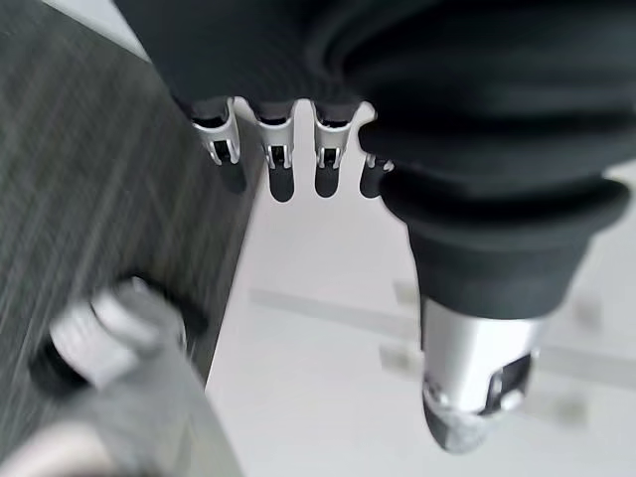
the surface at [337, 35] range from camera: 5.4 cm.
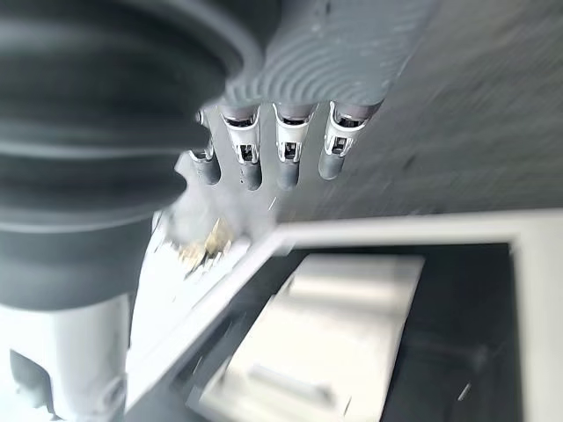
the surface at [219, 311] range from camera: 71.1 cm.
